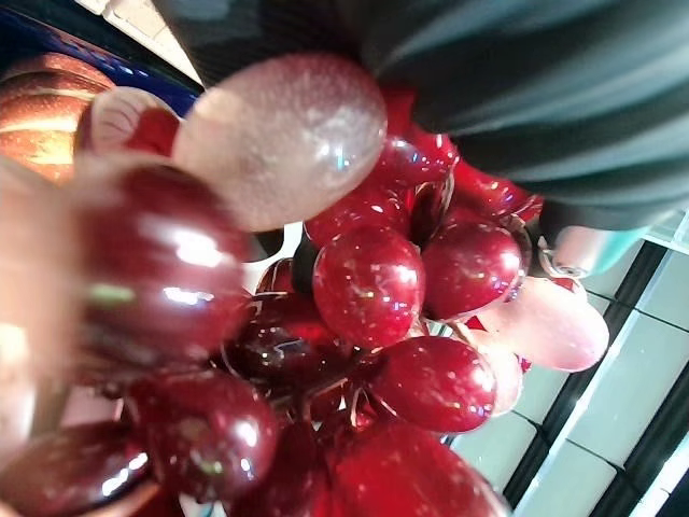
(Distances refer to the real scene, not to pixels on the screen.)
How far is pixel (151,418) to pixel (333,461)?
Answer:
39 millimeters
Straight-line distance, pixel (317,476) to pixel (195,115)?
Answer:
79 millimeters
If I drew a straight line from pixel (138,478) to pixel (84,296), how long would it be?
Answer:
37 millimeters
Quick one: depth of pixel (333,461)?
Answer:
75 millimeters
